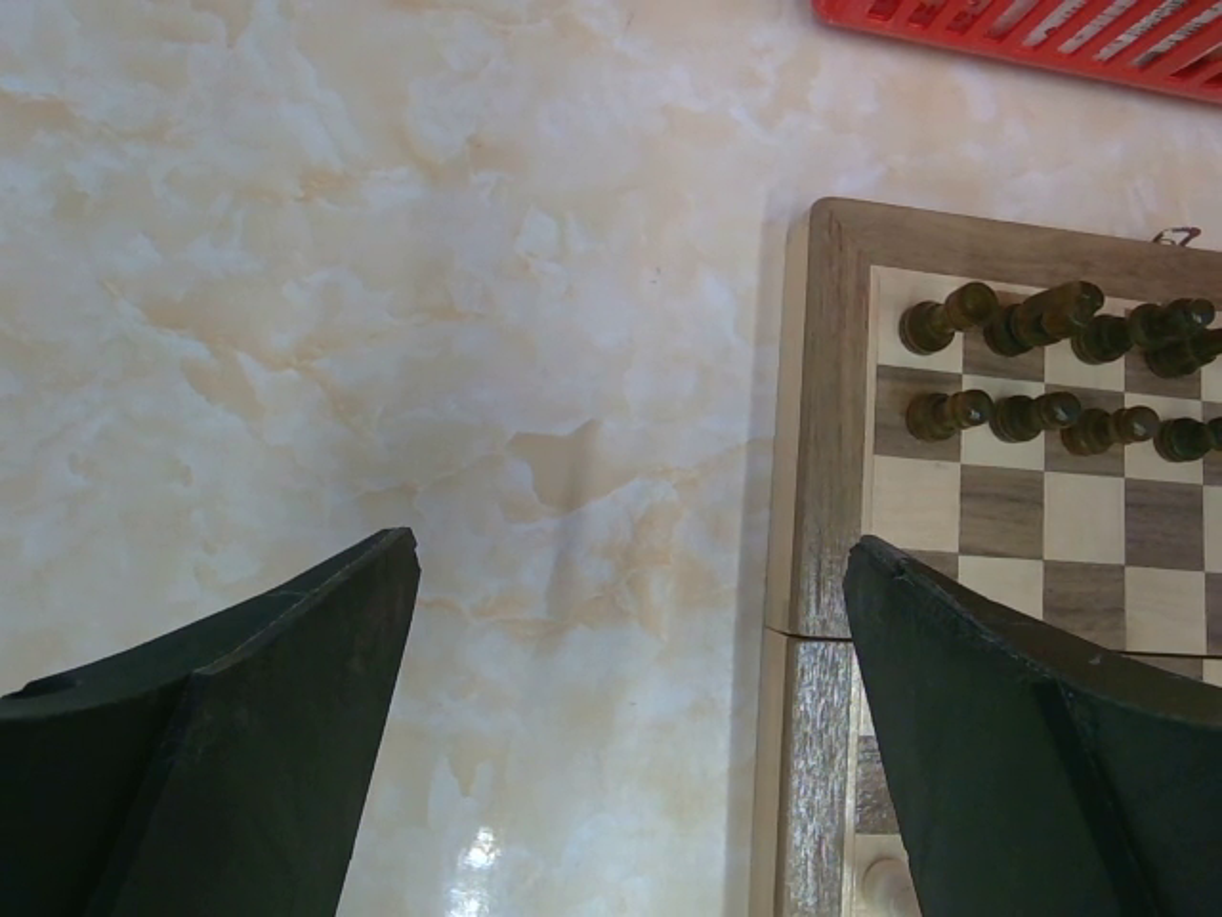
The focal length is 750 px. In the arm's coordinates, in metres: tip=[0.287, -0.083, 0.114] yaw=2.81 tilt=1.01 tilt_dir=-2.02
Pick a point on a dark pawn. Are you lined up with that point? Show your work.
Dark pawn: at (936, 415)
Spot straight below the gripper: (575, 556)
Gap right in the image ≈ 0.107 m
Gap up in the image ≈ 0.042 m
Image right, in the arm's axes = (cos(yaw), sin(yaw)) = (cos(2.81), sin(2.81)) = (-0.946, 0.326)
Image up, in the arm's axes = (-sin(yaw), cos(yaw)) = (-0.326, -0.946)
Move = gap right * image right + gap up * image up = 0.107 * (-0.946, 0.326) + 0.042 * (-0.326, -0.946) = (-0.115, -0.005) m
Goal = tip + move = (0.287, -0.083) + (-0.115, -0.005) = (0.172, -0.088) m
Distance to move = sqrt((-0.115)^2 + (-0.005)^2) = 0.115 m
Lined up (within 0.02 m)? 0.115 >= 0.02, so no
